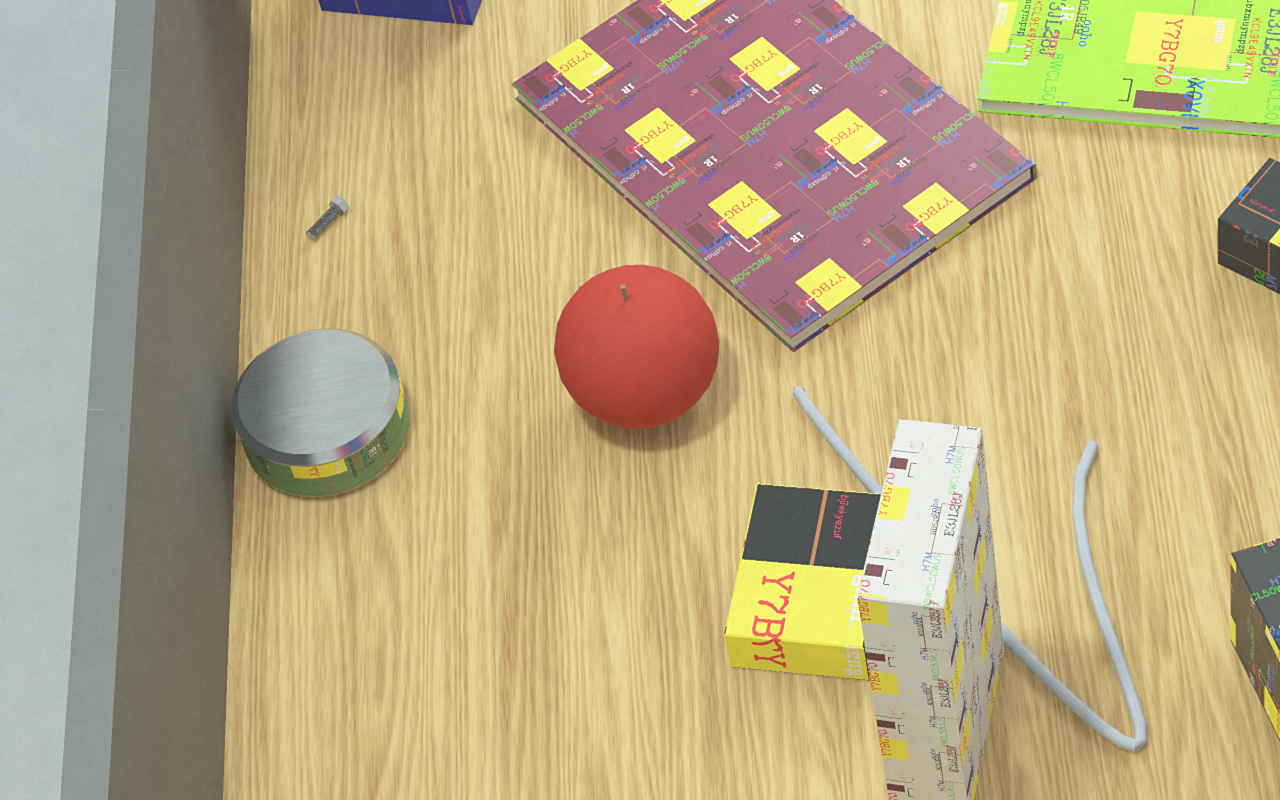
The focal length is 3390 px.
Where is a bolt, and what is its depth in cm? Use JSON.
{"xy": [328, 216], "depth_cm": 178.4}
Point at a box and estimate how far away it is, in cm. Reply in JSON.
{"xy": [802, 582], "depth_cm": 157.8}
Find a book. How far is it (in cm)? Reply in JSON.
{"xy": [775, 148], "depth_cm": 176.2}
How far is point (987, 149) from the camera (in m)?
1.74
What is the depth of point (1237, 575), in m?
1.50
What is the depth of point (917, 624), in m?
1.40
